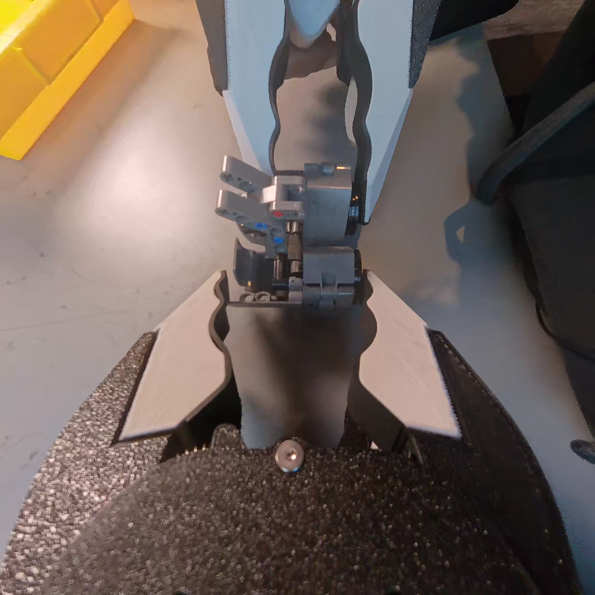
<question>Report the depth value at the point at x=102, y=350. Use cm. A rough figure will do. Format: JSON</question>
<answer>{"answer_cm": 16}</answer>
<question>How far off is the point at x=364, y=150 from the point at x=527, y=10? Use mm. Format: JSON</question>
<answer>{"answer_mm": 2113}</answer>
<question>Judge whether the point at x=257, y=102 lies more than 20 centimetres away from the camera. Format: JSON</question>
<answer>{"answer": false}</answer>
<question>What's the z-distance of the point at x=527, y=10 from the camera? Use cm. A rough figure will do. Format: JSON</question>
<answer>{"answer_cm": 127}</answer>
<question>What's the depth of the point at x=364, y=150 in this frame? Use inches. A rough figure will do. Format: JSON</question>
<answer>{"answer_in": 5}</answer>
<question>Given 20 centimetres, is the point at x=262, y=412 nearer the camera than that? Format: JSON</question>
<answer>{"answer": true}</answer>
